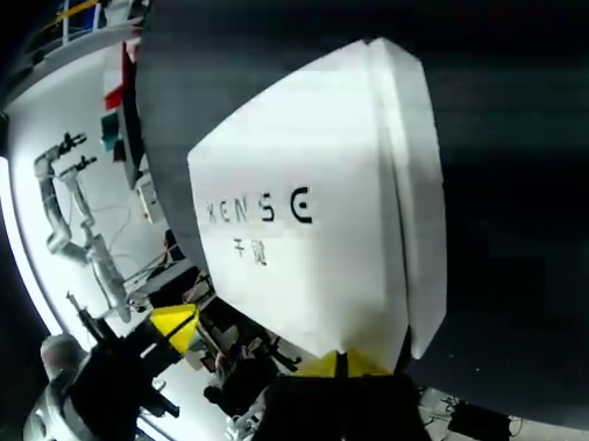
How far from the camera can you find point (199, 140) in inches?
11.18

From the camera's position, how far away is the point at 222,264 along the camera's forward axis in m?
0.190

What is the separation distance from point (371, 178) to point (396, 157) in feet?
0.036

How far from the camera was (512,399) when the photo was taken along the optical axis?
85 millimetres

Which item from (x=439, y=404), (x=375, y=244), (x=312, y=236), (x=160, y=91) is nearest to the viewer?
(x=375, y=244)

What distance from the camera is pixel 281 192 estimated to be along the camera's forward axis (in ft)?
0.364

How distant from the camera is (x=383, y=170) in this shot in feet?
0.241

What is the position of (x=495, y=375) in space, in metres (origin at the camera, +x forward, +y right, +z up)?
(0.097, 0.133, -0.102)

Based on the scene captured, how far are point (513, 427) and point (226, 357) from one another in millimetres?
2619

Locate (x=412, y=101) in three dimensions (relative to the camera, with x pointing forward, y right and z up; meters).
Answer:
(0.075, 0.040, 0.046)

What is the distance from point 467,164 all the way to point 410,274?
57mm

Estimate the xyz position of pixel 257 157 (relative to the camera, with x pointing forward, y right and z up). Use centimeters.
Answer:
(12.0, -1.9, 3.2)

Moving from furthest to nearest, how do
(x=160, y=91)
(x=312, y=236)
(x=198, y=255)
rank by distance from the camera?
(x=198, y=255)
(x=160, y=91)
(x=312, y=236)

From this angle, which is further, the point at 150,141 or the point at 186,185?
the point at 150,141

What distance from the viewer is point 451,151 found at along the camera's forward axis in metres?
0.090

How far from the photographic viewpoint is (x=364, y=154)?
0.076 m

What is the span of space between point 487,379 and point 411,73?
195 millimetres

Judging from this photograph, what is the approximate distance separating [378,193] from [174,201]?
1.729ft

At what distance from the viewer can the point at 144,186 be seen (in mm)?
2410

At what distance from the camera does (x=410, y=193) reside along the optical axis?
7.3 centimetres

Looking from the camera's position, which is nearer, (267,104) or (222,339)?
(267,104)

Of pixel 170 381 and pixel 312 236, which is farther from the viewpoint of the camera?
pixel 170 381
